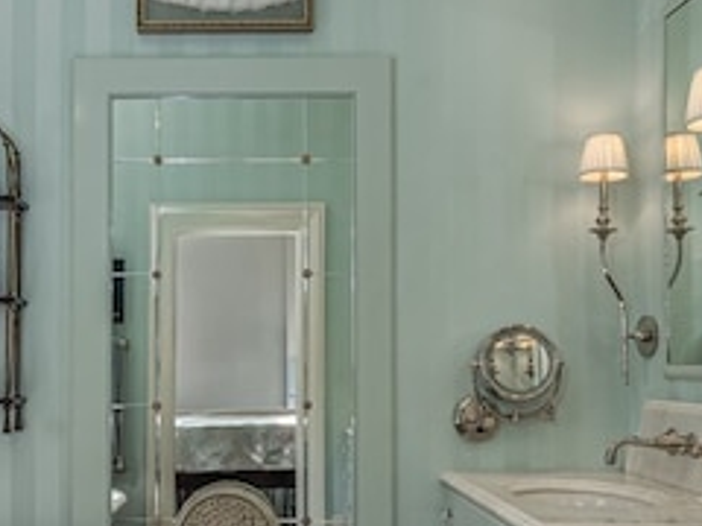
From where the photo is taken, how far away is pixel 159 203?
9.15 feet

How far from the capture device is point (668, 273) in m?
2.78

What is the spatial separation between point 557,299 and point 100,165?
1.49m

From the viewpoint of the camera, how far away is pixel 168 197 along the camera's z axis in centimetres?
279

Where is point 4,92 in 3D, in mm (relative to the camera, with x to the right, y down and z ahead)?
(-1101, -540, 2762)

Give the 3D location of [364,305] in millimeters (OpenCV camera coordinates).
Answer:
(29, 139, 2838)

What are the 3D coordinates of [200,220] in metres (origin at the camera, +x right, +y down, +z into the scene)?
(-0.48, -0.13, 2.80)

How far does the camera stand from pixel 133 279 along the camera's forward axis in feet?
9.06

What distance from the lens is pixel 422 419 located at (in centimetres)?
284

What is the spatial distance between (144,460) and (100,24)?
54.6 inches

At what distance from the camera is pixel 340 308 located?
9.36 ft

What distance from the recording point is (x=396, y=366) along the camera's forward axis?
2.85 meters

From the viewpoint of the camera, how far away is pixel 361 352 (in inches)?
111

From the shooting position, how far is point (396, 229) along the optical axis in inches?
114

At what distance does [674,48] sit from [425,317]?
103 centimetres

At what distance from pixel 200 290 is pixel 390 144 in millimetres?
748

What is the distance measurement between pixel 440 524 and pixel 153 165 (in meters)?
1.44

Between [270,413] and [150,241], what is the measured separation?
664 mm
